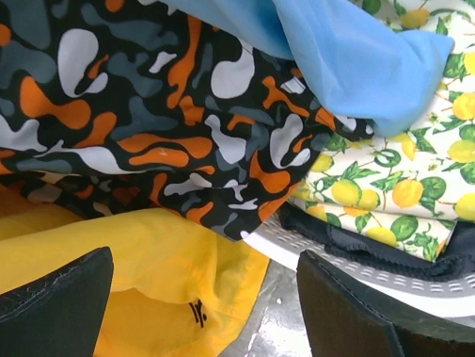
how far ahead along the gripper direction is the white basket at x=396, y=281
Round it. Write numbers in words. five centimetres
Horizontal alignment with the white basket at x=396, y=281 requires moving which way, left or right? right
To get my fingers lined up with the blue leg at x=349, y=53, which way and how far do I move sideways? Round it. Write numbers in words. right by ten centimetres
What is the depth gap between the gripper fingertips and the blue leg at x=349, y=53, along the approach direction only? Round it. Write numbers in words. seventeen centimetres
